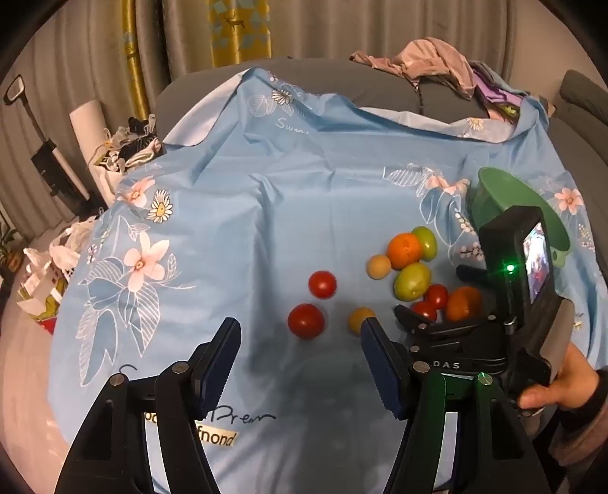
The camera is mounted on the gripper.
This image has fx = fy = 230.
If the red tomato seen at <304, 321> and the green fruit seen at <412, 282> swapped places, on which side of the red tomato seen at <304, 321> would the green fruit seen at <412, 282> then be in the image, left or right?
left
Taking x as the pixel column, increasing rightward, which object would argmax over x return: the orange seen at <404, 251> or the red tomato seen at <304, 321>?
the orange
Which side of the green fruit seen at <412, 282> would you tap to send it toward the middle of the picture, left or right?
right
